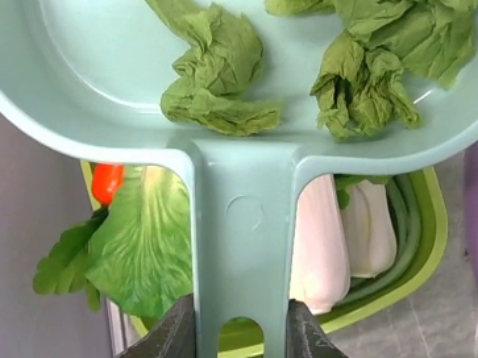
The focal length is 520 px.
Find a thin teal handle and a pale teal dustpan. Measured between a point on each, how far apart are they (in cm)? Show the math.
Thin teal handle: pixel (245, 196), depth ≈ 12.9 cm
Pale teal dustpan: pixel (57, 41), depth ≈ 14.4 cm
Gap across the image ≈ 7.0 cm
Depth gap = 14.4 − 12.9 = 1.5 cm
Total distance = √(gap across the image² + depth gap²) = √(7.0² + 1.5²) = 7.2 cm
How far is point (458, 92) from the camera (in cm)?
13.2
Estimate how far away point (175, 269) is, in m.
0.364
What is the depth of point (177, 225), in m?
0.367
